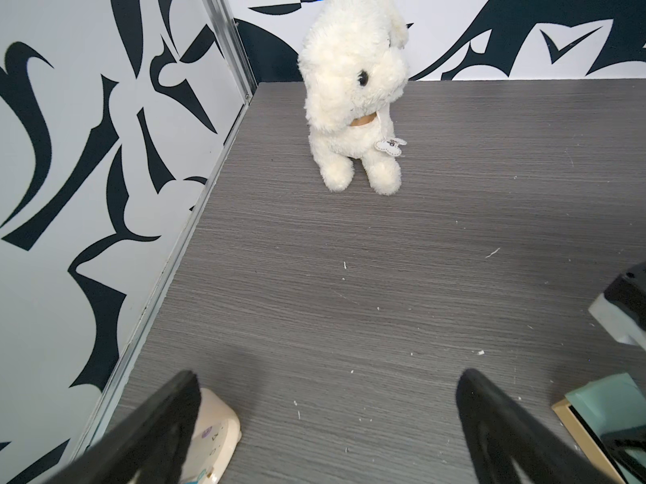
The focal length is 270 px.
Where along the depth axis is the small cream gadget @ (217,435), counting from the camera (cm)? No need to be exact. 25 cm
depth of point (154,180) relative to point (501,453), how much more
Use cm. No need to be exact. 35 cm
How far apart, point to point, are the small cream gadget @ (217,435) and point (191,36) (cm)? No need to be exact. 57 cm
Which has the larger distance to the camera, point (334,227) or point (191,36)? Point (191,36)
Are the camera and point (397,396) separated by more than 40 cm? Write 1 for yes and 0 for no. 0
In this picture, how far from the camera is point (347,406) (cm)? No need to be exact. 29 cm
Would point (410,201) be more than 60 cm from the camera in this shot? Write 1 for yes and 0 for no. 0
